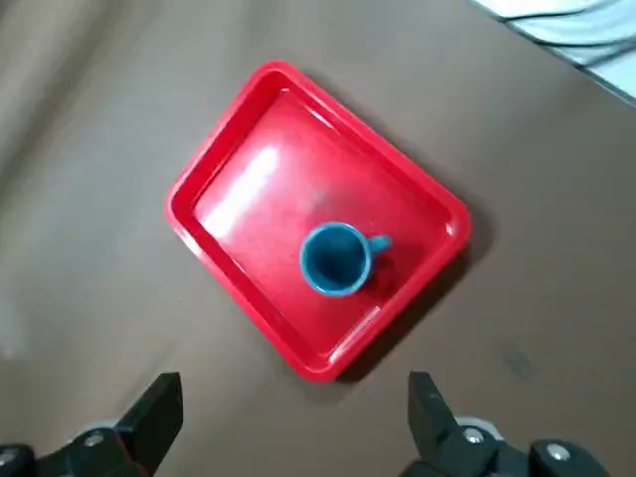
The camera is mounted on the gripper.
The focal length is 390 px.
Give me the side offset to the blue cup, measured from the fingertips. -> right by 2.7 cm
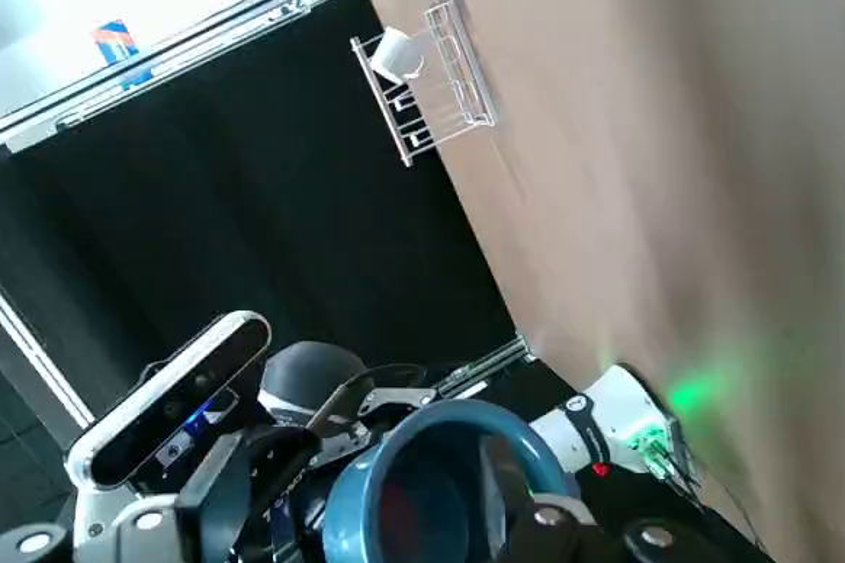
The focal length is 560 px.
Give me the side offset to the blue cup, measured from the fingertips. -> right by 1.0 cm
